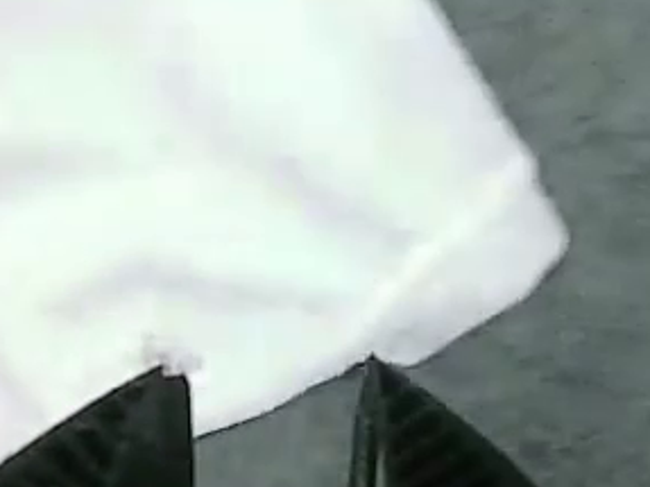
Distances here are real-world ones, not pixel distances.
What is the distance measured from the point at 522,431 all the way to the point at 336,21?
121 mm

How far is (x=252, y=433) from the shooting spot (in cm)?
26.1

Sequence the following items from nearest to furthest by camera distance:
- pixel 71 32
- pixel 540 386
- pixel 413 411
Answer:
pixel 413 411, pixel 71 32, pixel 540 386

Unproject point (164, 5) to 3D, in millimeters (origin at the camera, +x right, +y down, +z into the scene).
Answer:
(-35, -52, 224)

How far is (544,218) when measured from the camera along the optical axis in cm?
26.2

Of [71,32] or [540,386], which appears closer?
[71,32]

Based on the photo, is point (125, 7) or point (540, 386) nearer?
point (125, 7)

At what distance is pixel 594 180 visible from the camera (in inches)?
10.34

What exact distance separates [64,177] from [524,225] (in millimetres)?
114

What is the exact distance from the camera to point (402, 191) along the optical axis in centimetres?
25.1

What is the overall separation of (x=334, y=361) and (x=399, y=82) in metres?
0.07

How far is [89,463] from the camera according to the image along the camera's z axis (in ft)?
0.37

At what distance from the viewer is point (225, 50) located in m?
0.23

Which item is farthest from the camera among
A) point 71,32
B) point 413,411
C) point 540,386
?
point 540,386

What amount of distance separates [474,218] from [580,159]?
0.098 feet

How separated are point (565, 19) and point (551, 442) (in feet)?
0.37

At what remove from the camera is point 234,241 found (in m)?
0.24

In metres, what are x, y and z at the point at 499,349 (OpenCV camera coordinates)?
(0.045, 0.028, 0.271)

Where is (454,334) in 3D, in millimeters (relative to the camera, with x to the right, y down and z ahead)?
(33, 23, 266)

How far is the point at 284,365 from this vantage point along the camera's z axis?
257 millimetres

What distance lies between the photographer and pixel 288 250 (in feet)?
0.81

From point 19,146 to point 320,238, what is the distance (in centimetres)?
7.4
